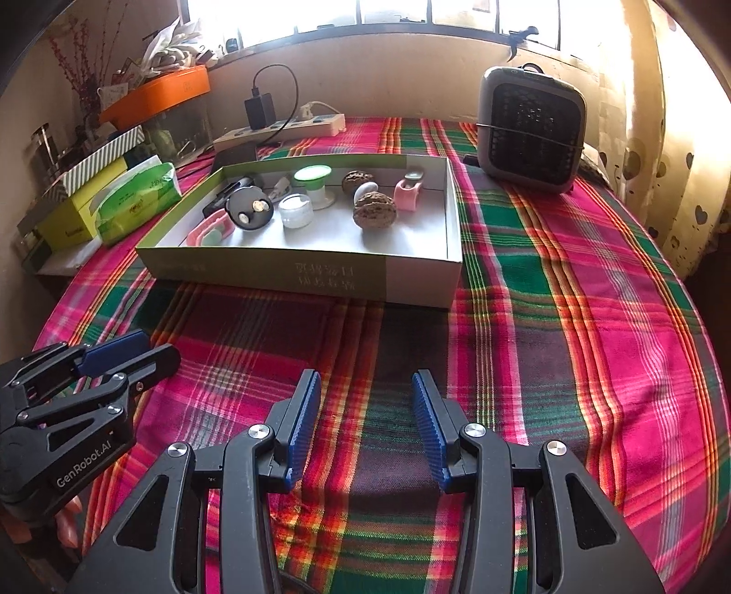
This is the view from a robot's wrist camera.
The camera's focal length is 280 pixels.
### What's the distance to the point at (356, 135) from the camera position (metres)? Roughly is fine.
0.39 m

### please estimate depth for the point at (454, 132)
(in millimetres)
398 mm

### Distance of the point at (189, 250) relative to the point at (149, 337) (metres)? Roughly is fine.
0.07 m

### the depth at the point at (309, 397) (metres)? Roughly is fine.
0.10 m

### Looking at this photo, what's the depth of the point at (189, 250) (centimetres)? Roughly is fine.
16 cm

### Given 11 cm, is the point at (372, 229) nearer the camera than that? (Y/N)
N

